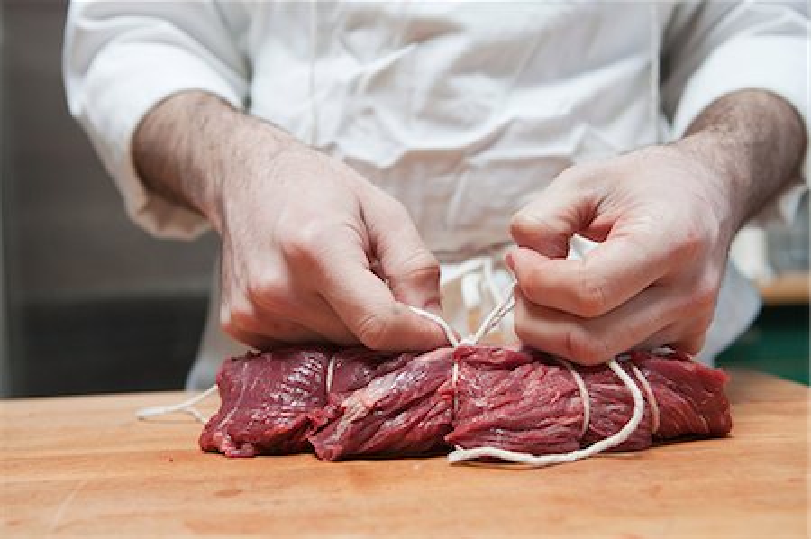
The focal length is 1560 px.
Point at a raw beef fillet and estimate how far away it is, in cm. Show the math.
Position in the image: (449, 404)
Edge pixels: (222, 404), (727, 401)
Apparent size = √((727 - 222)² + (404 - 401)²) = 505 px
Physical size ≈ 24.0 cm
Distance from the camera = focal length × physical size / apparent size = 1560 × 24.0 / 505 = 74.1 cm
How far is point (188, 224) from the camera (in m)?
1.01
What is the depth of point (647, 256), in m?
0.72
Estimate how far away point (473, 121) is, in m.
0.91
